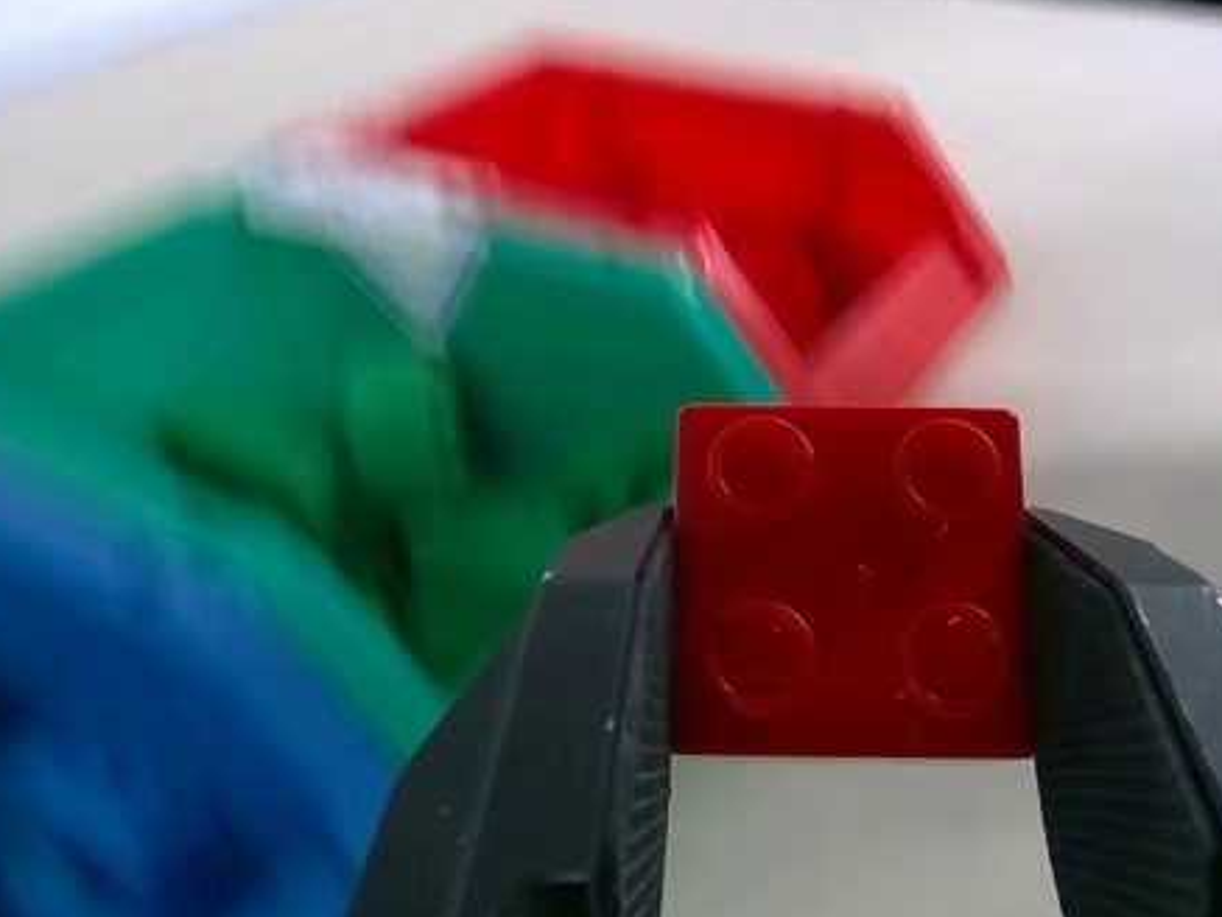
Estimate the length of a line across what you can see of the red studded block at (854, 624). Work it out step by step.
Actual size ≈ 3.1 cm
Endpoints: (854, 406), (854, 756)
Size in the image = 756 − 406 = 350 px
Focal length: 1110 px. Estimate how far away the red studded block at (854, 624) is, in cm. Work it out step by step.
Distance = focal length × actual size / size in the image = 1110 × 3.1 / 350 = 9.8 cm
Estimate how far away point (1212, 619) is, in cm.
7.5
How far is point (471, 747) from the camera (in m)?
0.066
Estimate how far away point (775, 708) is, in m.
0.097
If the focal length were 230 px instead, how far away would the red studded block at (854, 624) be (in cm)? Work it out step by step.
Distance = focal length × actual size / size in the image = 230 × 3.1 / 350 = 2.0 cm
